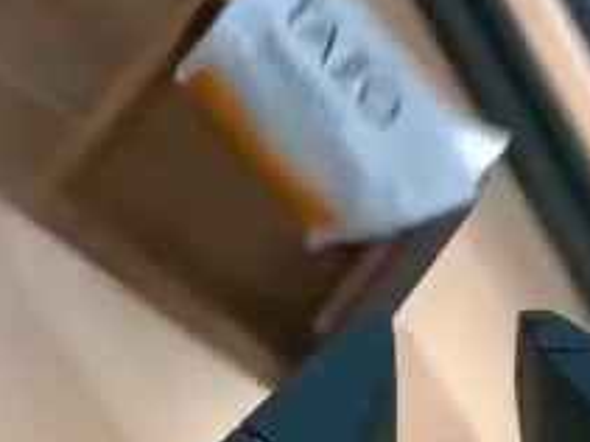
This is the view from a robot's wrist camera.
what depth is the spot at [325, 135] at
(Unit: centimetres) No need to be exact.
Looks like 21 cm.
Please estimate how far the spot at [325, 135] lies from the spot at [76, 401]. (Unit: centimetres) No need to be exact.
Approximately 12 cm.
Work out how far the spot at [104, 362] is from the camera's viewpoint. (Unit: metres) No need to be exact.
It's 0.27 m away.
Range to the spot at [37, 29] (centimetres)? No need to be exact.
Depth: 26 cm.
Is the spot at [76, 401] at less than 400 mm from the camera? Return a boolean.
True
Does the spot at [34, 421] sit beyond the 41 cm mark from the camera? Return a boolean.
False
